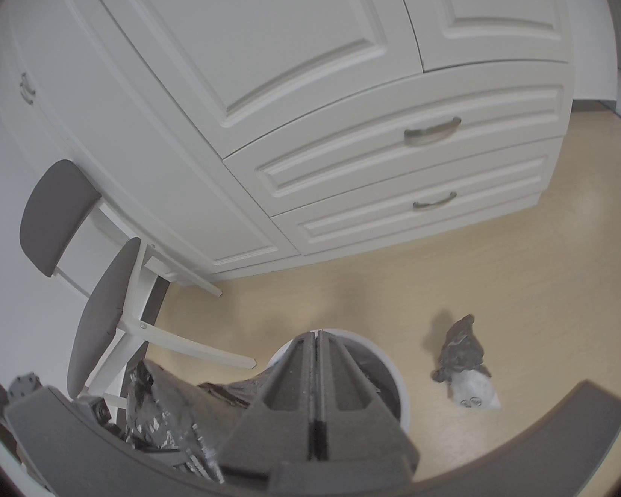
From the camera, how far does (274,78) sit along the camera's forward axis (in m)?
0.232

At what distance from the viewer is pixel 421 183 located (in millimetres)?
379

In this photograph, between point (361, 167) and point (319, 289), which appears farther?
point (319, 289)

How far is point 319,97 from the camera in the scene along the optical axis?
257 millimetres

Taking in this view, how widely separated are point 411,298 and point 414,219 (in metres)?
0.209

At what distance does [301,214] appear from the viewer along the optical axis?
476mm

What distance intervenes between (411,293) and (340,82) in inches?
19.76

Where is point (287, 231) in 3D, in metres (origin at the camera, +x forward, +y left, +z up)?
(0.533, 0.063, 0.046)

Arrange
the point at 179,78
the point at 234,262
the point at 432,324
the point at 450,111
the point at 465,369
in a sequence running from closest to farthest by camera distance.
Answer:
1. the point at 179,78
2. the point at 450,111
3. the point at 465,369
4. the point at 432,324
5. the point at 234,262

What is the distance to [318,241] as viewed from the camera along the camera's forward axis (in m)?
0.562

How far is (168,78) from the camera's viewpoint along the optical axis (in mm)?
211

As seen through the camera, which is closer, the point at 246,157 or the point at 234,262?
the point at 246,157

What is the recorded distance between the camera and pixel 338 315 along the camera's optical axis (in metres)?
0.545

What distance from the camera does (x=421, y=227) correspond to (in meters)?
0.505

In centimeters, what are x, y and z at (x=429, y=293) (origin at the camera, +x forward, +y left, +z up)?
(46.0, -31.3, -12.1)

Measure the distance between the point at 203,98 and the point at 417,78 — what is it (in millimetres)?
356

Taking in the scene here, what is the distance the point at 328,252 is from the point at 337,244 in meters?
0.056

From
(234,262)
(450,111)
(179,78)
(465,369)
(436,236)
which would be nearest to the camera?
(179,78)

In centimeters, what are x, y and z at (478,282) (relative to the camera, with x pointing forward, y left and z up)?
(40.6, -43.4, -9.5)

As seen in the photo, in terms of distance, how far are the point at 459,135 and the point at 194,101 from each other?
492 mm

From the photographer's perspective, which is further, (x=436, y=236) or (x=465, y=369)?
(x=436, y=236)

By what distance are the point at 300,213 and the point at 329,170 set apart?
13.7 centimetres

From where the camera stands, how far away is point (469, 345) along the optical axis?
0.275 metres
